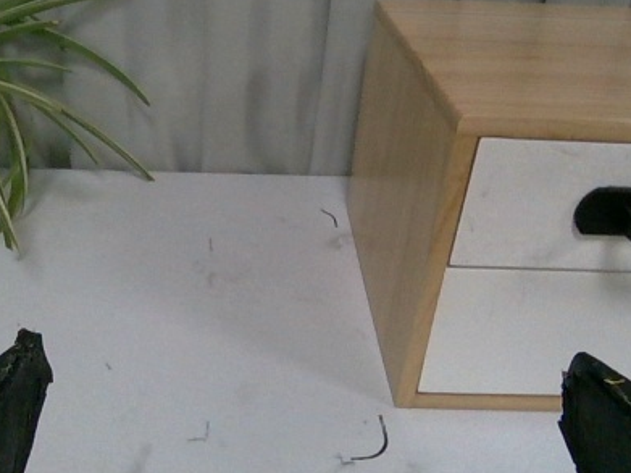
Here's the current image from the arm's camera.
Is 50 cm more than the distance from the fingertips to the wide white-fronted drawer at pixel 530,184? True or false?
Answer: true
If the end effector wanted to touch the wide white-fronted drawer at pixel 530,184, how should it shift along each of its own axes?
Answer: right: 14.4 cm, then down: 8.6 cm, then forward: 21.9 cm
